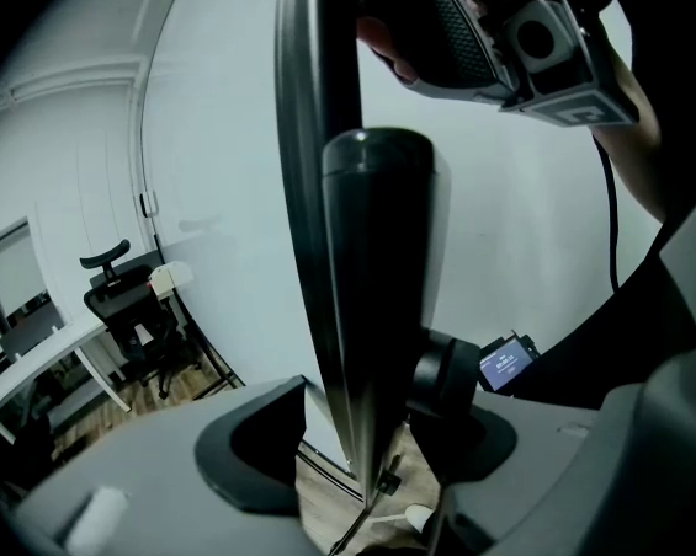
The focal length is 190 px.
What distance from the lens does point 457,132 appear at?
1.226 ft

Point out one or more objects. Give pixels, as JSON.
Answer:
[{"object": "black office chair", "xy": [131, 301]}]

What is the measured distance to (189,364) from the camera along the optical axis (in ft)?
4.47

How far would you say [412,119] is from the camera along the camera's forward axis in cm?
41.8

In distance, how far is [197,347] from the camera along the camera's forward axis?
1555 millimetres

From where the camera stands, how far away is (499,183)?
1.210 ft

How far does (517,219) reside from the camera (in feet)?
1.22

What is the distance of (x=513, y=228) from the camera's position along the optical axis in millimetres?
386

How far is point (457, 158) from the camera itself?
0.40 metres

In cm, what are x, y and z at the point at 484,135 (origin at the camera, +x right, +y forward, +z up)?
(34.0, 34.1, 36.9)
